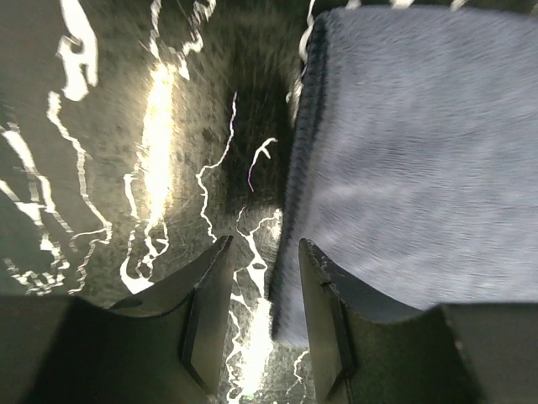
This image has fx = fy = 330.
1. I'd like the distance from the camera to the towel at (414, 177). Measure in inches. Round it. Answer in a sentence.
Seen from the camera, the towel at (414, 177) lies at a depth of 6 inches.
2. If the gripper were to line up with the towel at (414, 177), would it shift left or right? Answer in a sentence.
To reach the towel at (414, 177), the hand has to go right.
